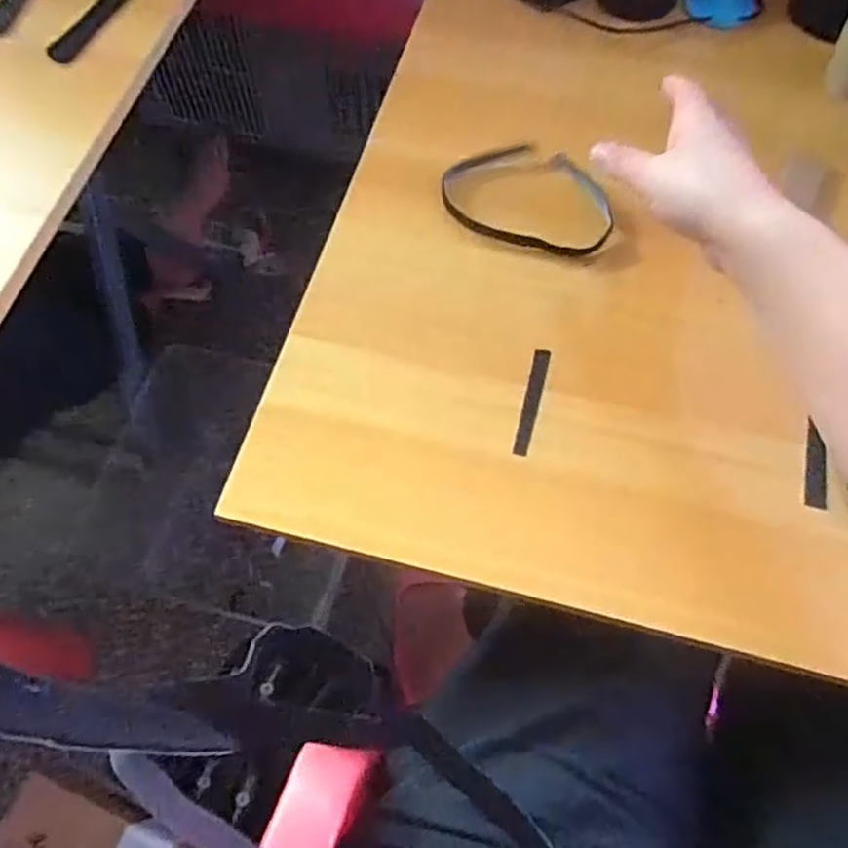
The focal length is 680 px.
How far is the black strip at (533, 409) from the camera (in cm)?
39.9
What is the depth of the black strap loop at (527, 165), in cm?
47.5
